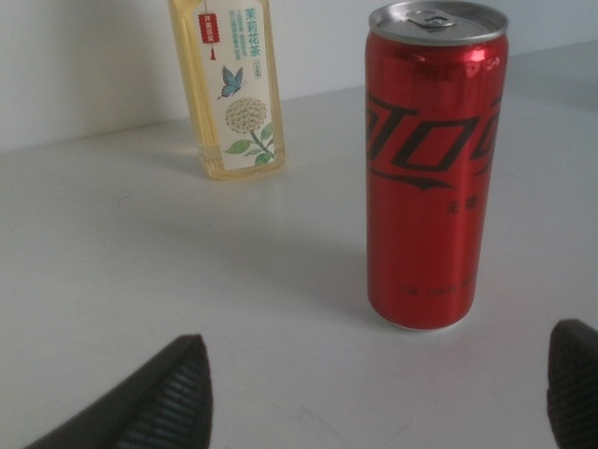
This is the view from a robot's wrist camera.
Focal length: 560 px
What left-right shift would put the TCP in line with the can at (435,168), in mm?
25 millimetres right

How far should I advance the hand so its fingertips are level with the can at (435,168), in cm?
about 12.0 centimetres

